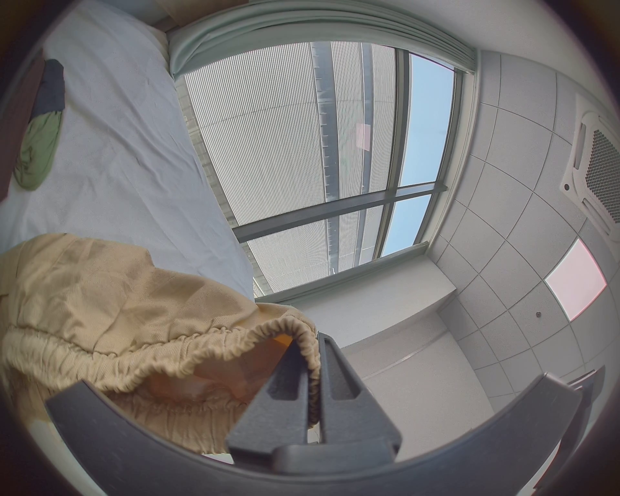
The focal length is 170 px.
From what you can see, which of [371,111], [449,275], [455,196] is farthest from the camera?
[449,275]

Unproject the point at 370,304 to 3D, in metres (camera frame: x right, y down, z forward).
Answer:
(0.803, 0.728, 2.064)

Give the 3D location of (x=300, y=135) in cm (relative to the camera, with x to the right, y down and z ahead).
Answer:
(-7.0, -83.4, 108.3)

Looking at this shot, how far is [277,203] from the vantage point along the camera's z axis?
143.9 cm

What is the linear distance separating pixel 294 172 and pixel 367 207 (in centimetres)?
80.7

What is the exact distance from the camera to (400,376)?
6.263 ft

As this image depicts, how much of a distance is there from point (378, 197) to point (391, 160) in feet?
1.325

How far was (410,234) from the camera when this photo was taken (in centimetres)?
237.5

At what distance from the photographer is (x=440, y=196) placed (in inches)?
75.39

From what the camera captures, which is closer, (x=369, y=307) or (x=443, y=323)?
(x=369, y=307)

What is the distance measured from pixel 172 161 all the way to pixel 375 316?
236.1cm

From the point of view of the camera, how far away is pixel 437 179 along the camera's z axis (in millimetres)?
1813

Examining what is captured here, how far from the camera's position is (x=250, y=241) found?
1499 mm

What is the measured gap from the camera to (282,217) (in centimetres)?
151.4

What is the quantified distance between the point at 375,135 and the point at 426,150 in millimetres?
800

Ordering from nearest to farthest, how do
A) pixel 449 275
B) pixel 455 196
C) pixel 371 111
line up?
pixel 371 111, pixel 455 196, pixel 449 275

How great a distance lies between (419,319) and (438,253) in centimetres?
111.5

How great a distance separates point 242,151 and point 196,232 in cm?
69.5

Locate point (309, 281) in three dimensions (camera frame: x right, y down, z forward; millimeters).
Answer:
(2, 428, 2202)

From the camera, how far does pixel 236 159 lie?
105.3 cm

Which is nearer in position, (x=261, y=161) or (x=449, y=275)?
(x=261, y=161)

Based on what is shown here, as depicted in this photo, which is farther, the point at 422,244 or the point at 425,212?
the point at 422,244

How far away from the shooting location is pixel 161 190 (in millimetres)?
468
